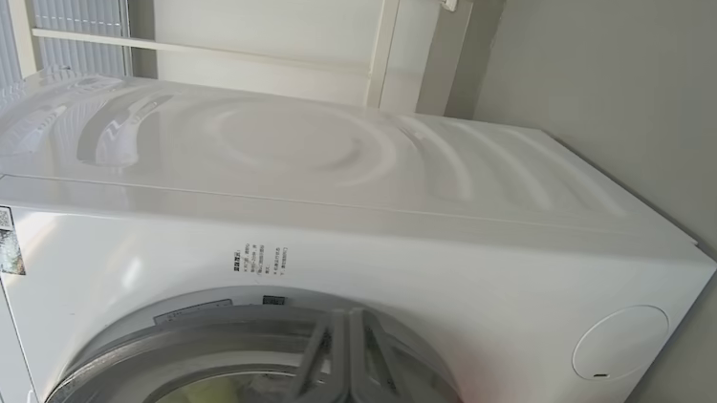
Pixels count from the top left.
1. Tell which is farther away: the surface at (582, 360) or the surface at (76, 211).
The surface at (582, 360)
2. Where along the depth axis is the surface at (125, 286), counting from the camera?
390 millimetres
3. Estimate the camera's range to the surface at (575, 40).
739 millimetres
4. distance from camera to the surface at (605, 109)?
656 millimetres
